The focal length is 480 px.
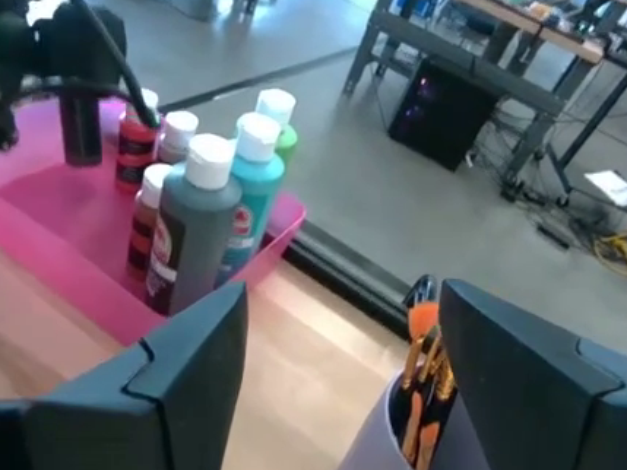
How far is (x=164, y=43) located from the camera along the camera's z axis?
9.094 ft

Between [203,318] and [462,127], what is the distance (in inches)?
105.32

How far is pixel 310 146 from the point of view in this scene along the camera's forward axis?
243.3 centimetres

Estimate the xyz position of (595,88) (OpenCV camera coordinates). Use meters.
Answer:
(2.085, -1.085, 3.470)

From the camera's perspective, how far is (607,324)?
210.1 cm

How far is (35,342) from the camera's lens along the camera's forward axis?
33.0 cm

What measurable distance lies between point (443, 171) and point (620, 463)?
2.751 meters

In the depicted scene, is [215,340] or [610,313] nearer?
[215,340]

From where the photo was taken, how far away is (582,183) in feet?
9.595

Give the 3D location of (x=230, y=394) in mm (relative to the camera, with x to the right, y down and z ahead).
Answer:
(-15, 29, 88)

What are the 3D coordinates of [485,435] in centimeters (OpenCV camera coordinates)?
(3.3, 3.8, 9.1)

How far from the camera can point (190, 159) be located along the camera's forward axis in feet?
0.921

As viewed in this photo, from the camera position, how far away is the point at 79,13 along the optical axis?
30.8 centimetres

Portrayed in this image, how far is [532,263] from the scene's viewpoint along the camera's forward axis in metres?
2.286

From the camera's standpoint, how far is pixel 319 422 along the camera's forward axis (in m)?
0.358

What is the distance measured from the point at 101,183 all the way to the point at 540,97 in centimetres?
254.0

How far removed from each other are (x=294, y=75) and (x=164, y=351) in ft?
10.280

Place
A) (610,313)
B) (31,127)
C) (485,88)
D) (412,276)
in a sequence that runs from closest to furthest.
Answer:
(31,127) → (412,276) → (610,313) → (485,88)

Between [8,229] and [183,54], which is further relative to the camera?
[183,54]

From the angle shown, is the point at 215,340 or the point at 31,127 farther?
the point at 31,127

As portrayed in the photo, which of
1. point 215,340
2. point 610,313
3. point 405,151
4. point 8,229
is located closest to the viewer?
point 215,340

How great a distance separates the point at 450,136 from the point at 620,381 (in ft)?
8.875

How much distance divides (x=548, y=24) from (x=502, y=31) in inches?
9.99
